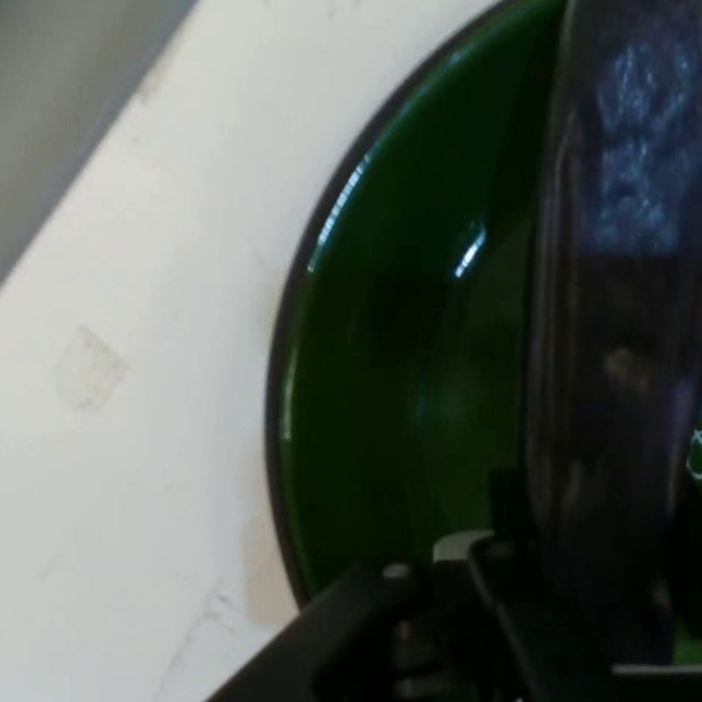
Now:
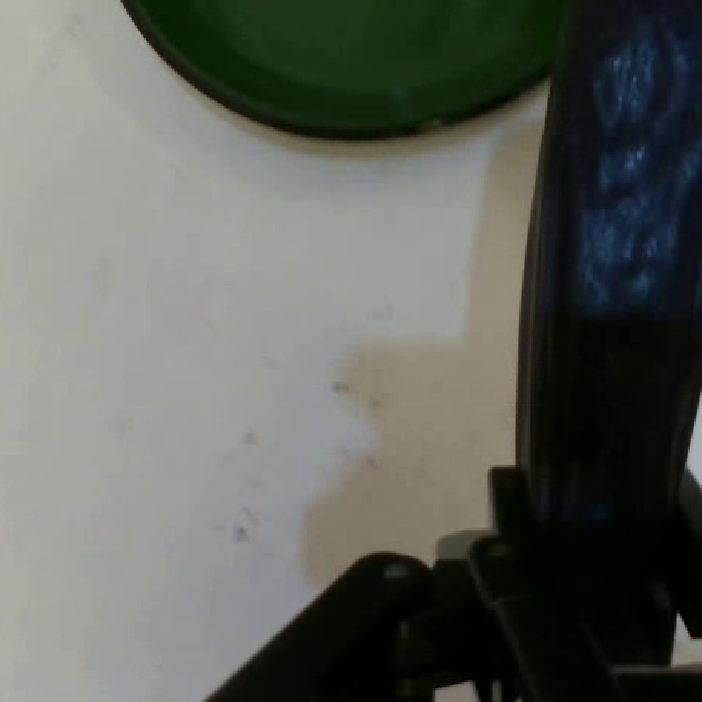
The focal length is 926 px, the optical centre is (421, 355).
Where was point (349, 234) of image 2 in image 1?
out of view
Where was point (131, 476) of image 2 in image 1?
out of view
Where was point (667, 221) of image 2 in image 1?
moved
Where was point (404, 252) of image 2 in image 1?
out of view
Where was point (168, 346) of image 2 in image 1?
out of view
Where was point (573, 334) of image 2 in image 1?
moved
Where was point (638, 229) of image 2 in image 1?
moved
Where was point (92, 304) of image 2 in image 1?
out of view
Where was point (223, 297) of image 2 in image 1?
out of view
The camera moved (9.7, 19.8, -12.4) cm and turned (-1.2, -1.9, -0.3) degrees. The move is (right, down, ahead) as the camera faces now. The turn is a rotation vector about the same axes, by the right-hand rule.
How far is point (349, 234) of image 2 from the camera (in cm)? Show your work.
Same point in image 1: out of view, so can't triangulate
Estimated depth ≈ 35.0 cm
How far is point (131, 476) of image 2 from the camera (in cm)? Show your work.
Same point in image 1: out of view, so can't triangulate
Estimated depth ≈ 36.6 cm
